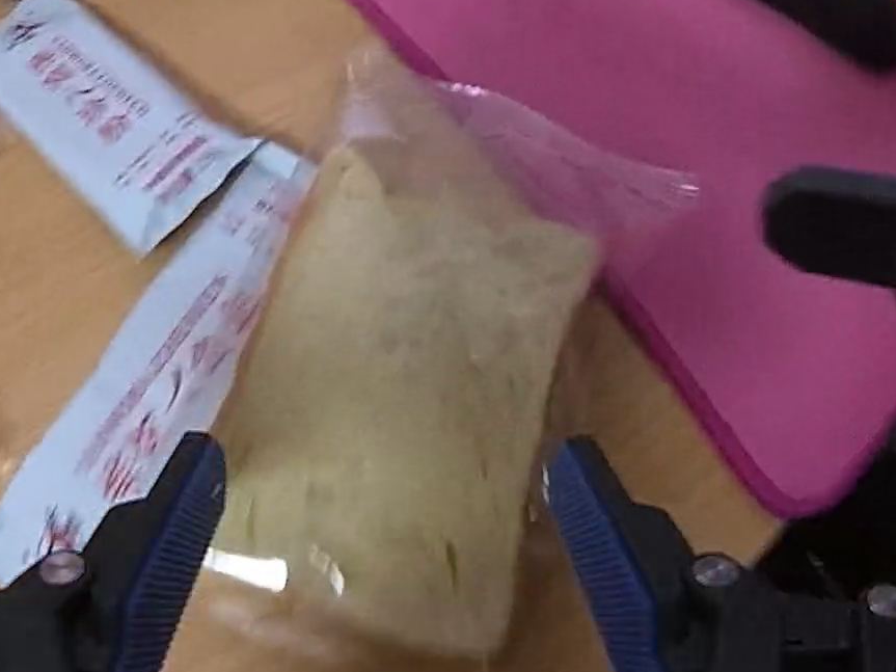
### Someone meant to say 'the right one' of the bagged bread slice at pixel [388, 408] and the white printed snack packet at pixel [100, 112], as the camera sees them, but said 'the left one' by mistake. Which did they intend, the bagged bread slice at pixel [388, 408] or the white printed snack packet at pixel [100, 112]?
The bagged bread slice

### If the white printed snack packet at pixel [100, 112] were shoved to the left across the picture, would it head toward the edge or the middle?
The edge

### Plotting raw top-origin pixel (x, y) centers on a standard y-up chart, which point sits nearer the chart's top, the bagged bread slice at pixel [388, 408] or the white printed snack packet at pixel [100, 112]?
The bagged bread slice

